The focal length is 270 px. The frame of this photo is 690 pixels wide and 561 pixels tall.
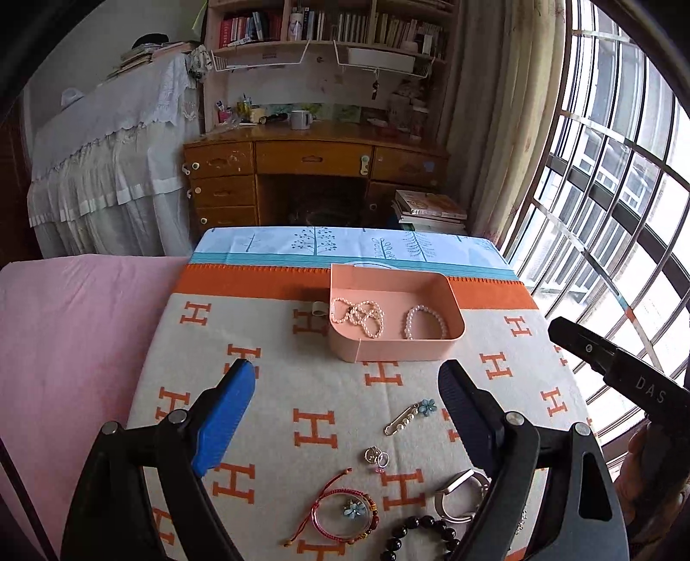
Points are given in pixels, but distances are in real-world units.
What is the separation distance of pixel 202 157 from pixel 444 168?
1.07 m

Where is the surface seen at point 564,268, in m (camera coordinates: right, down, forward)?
(1.405, -0.157, 1.248)

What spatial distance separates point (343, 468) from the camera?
22.9 cm

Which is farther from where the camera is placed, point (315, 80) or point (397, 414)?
point (315, 80)

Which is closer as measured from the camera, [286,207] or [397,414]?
[397,414]

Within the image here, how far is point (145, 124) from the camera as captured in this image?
0.77 m

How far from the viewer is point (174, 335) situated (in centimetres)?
31.8

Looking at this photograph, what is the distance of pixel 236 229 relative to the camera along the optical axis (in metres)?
0.52

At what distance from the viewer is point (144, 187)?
901 millimetres

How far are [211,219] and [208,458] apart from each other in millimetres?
1339

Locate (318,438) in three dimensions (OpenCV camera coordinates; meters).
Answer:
(-0.027, 0.154, 0.250)

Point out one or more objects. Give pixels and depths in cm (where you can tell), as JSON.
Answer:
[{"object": "pink bedsheet", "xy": [78, 345]}, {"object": "wooden desk", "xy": [311, 173], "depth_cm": 104.9}, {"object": "flower pin", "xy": [410, 417], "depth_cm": 27.0}, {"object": "metal bangle", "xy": [459, 496]}, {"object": "small ring charm", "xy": [376, 456]}, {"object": "pearl necklace", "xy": [360, 317]}]

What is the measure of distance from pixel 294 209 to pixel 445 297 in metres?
1.25

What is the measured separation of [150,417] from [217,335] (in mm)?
149

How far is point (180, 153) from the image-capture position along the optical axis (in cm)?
98.2

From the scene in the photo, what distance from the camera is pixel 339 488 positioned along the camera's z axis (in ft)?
0.70

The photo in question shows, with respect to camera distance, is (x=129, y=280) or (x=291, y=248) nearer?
(x=291, y=248)

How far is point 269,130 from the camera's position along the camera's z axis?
1017 millimetres
